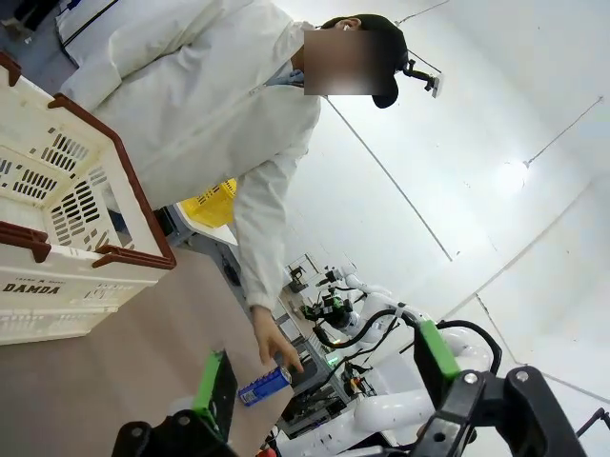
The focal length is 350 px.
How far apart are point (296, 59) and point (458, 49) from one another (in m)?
4.456

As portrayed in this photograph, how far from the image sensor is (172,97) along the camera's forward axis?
0.670 metres

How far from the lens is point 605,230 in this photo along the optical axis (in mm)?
3494

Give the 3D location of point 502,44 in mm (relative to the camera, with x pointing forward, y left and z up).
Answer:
(3736, -2732, 2649)

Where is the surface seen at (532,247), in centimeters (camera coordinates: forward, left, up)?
(387.1, -296.9, -16.2)

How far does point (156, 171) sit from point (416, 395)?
931 millimetres

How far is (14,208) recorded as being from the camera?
415mm

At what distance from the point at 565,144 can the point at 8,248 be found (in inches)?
206.55

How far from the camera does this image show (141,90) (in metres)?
0.645

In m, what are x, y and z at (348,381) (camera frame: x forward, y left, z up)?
(2.841, -0.371, -1.288)

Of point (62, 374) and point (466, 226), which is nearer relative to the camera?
point (62, 374)

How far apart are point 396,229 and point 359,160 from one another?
40.42 inches

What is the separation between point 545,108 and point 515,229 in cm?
176.3

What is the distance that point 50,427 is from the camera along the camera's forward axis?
279mm

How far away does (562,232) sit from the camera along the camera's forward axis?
3.734m

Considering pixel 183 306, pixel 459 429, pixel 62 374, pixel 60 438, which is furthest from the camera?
pixel 183 306

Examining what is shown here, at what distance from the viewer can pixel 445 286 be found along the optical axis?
418.2 cm

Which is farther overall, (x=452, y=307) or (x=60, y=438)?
(x=452, y=307)

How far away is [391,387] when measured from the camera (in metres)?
2.792

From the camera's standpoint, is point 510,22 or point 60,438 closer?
point 60,438

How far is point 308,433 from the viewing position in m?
0.981

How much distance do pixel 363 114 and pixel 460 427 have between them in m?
4.692

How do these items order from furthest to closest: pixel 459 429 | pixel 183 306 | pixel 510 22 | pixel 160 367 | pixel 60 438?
pixel 510 22 > pixel 183 306 > pixel 160 367 > pixel 60 438 > pixel 459 429
